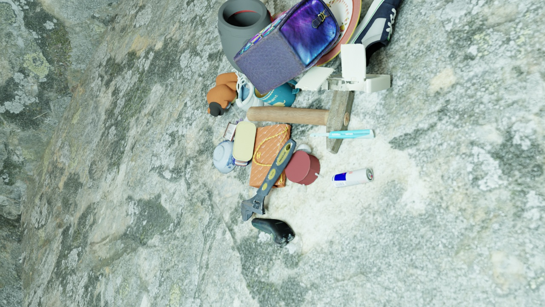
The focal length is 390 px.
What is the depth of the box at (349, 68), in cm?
87.4
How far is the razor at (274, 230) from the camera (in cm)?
102.3
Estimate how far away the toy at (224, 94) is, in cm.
131.5
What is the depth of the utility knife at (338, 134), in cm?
91.9
